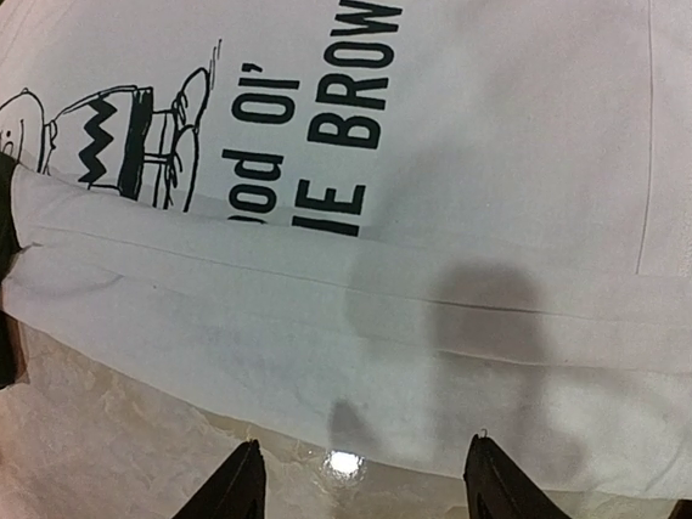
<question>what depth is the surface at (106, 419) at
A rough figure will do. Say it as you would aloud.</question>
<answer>eight inches</answer>
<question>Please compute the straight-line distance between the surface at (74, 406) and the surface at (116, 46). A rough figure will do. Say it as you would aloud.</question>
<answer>eight inches</answer>
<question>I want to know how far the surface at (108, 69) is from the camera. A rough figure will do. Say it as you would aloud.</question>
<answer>eight inches</answer>
